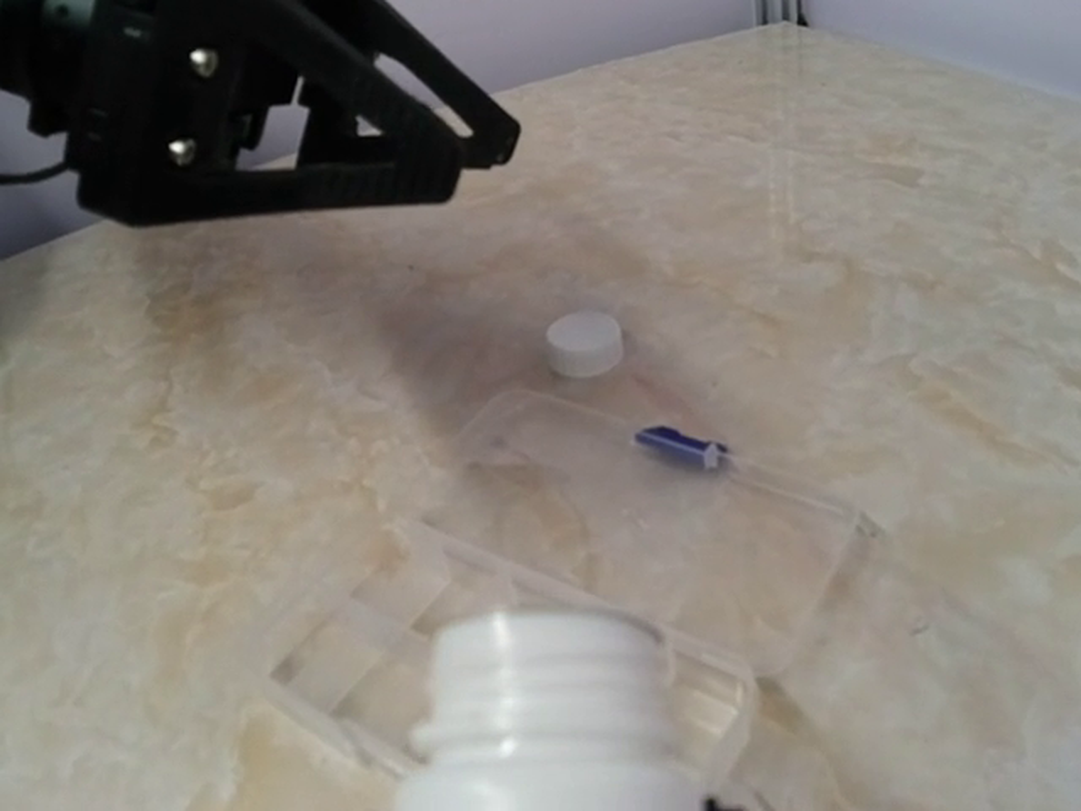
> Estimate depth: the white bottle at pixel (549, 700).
The white bottle at pixel (549, 700) appears at a camera distance of 8.0 cm.
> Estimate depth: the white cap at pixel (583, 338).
The white cap at pixel (583, 338) appears at a camera distance of 32.8 cm.
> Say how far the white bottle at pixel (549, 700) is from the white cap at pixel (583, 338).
As the crow flies, the white bottle at pixel (549, 700) to the white cap at pixel (583, 338) is 25.5 cm.
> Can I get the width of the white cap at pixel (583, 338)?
In reality, the white cap at pixel (583, 338) is 2.8 cm wide.
